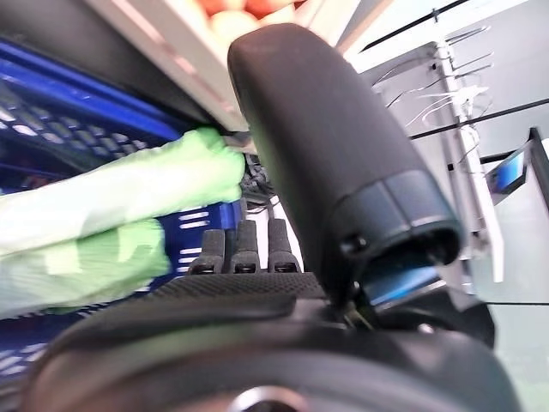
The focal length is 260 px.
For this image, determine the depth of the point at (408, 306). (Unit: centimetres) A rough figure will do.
6
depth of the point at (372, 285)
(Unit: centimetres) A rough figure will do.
6
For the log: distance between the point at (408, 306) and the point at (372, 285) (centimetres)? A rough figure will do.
1
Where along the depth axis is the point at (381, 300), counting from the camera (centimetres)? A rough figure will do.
6
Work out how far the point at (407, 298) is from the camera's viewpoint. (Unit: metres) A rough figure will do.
0.06
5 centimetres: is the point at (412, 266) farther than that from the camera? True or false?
True
